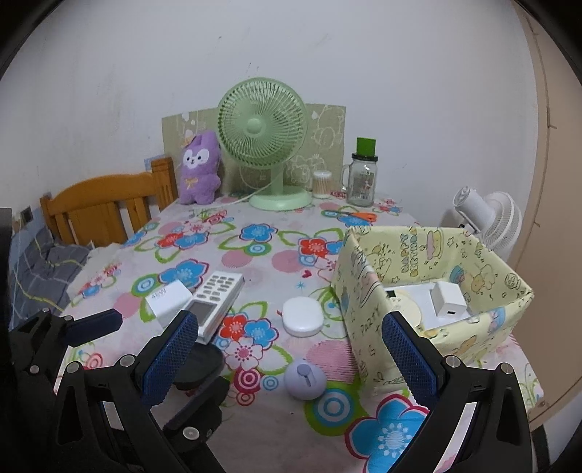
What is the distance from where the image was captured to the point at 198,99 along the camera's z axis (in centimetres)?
54.6

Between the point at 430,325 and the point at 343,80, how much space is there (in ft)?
2.20

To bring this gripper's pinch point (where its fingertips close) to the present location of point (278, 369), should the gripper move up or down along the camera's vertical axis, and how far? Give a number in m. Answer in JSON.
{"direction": "down", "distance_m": 0.081}

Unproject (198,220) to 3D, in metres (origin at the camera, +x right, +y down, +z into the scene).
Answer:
(-0.218, -0.069, 0.508)

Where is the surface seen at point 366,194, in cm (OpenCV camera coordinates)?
(20.5, -14.5, 55.9)

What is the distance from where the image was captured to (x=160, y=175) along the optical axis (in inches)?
24.47

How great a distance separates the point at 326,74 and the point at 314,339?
0.69 metres

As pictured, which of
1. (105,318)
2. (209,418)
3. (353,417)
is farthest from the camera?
(353,417)

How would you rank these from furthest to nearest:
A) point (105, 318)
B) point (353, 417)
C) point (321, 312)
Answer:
1. point (321, 312)
2. point (353, 417)
3. point (105, 318)

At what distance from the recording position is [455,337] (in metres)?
0.11

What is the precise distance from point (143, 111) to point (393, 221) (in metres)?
0.86

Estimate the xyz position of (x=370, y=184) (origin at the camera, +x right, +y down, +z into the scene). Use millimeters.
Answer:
(215, -170, 547)

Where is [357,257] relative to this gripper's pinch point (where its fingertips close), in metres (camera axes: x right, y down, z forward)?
(0.060, -0.030, 0.067)

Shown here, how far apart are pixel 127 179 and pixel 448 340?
0.91 m

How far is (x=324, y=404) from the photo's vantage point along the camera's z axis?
0.537 ft

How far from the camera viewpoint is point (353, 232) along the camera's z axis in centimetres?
23.0

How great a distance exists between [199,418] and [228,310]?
18.9 cm

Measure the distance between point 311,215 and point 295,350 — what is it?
361 millimetres

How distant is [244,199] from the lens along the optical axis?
0.60 meters

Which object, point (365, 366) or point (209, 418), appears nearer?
point (209, 418)

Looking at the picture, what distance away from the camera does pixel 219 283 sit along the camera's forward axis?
10.97 inches

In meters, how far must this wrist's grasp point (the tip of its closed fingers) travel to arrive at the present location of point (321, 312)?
0.12

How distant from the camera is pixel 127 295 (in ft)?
0.91

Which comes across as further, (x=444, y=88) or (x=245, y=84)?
(x=444, y=88)

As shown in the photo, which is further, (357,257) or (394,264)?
(394,264)

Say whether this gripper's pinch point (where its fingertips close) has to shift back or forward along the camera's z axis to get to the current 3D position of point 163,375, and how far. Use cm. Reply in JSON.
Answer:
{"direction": "back", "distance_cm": 6.2}

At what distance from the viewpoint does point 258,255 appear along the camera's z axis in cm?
37.5
